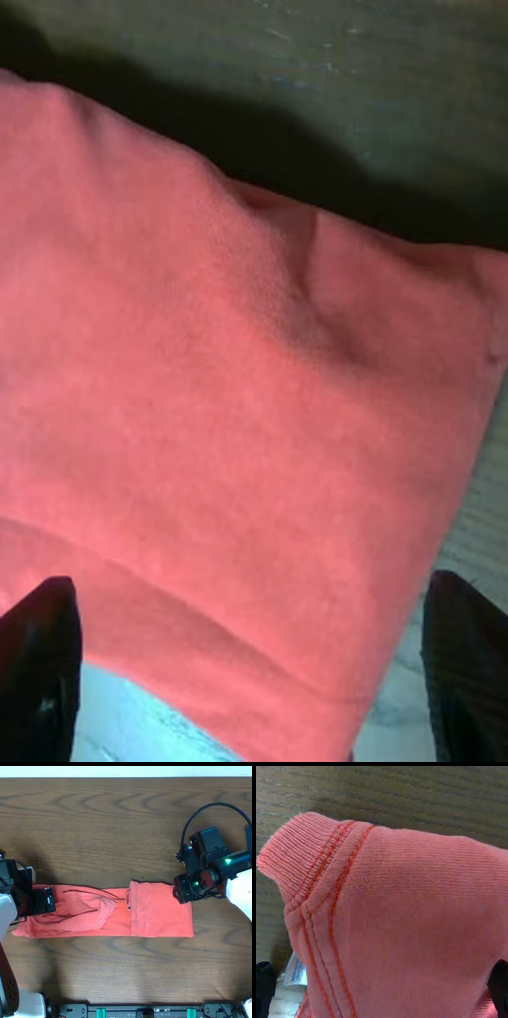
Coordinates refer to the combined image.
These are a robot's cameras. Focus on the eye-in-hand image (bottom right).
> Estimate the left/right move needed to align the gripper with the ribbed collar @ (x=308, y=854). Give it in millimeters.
26 millimeters to the left
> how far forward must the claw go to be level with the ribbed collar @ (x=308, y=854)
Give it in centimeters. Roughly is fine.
1 centimeter
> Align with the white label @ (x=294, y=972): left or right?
Left
